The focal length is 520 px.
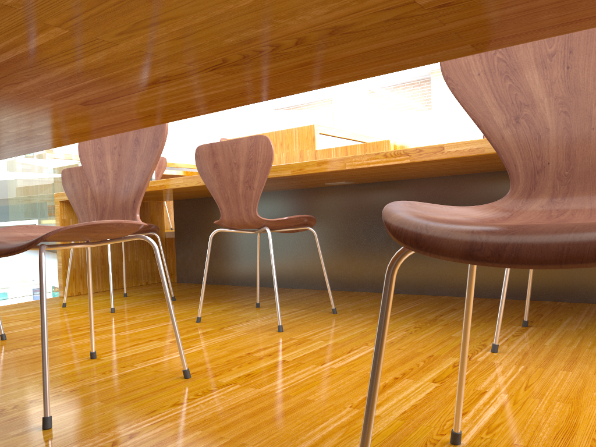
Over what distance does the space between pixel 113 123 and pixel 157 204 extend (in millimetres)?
2773

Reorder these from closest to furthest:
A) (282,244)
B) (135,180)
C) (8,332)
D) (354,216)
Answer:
(135,180)
(8,332)
(354,216)
(282,244)

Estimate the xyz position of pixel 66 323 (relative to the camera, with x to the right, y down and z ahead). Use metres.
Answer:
(-0.96, 0.42, 2.15)

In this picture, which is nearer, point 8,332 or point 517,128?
point 517,128

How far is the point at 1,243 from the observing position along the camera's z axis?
3.84 feet

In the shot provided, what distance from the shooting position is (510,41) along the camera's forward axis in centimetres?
53

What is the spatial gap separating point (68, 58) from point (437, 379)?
1.02m

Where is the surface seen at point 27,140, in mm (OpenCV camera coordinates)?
(-508, -156, 969)

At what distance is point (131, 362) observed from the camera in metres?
1.47

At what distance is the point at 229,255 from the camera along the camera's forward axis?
10.5ft

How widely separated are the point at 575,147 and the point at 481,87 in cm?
17

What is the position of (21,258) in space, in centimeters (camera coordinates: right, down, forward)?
(-152, 19, 283)

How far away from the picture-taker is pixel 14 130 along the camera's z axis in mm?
870

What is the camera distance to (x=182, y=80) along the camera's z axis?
62 cm

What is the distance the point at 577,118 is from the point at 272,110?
8.19 m

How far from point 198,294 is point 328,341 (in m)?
1.40

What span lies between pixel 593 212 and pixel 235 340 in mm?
1246

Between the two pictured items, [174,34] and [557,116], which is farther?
[557,116]

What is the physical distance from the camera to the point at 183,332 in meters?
1.85

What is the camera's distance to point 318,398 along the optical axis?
43.5 inches

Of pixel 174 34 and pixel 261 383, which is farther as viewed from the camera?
pixel 261 383

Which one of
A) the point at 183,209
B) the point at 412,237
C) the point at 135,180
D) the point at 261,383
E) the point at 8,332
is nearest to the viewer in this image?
the point at 412,237

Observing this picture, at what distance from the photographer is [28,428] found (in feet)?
3.33
